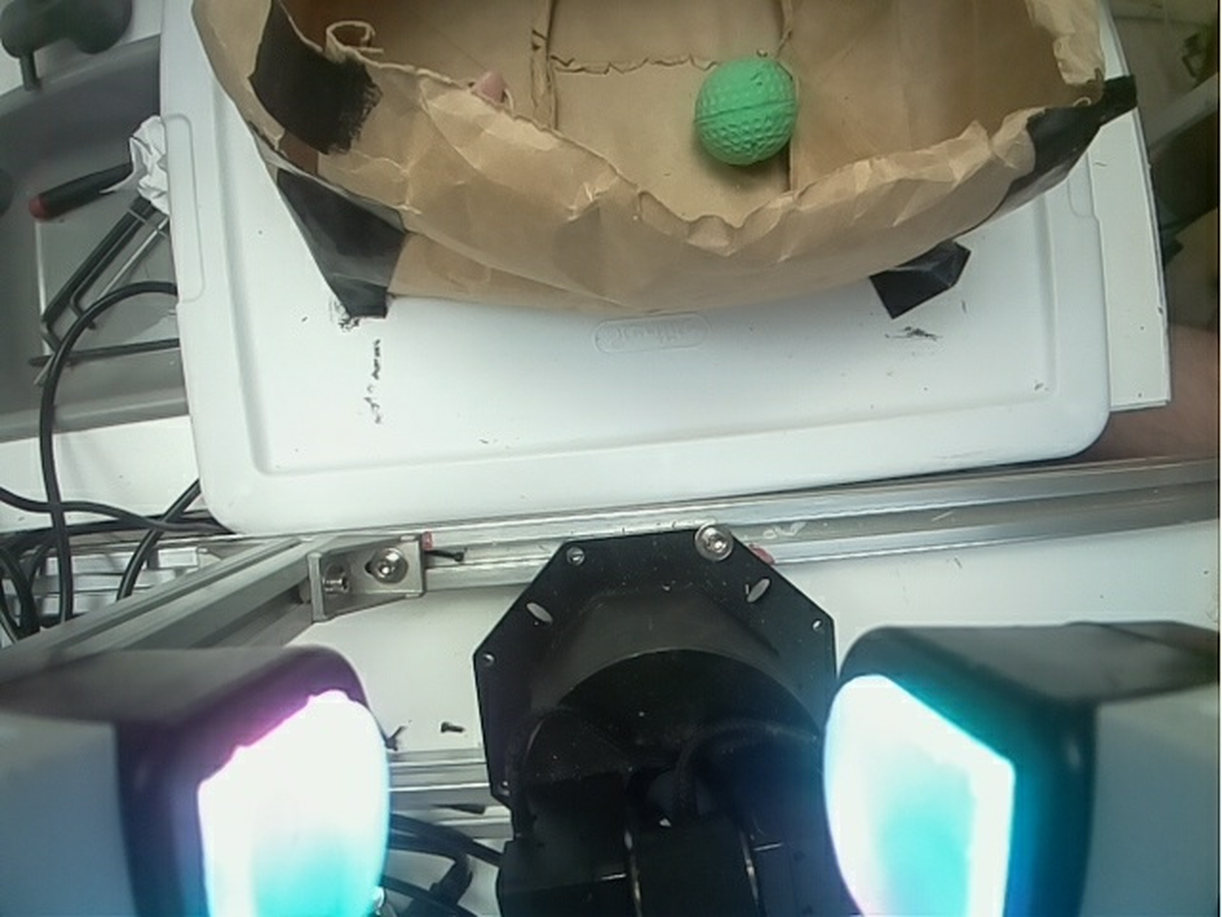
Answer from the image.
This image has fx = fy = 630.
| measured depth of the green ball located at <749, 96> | 24.3 cm |
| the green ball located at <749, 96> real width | 4.1 cm |
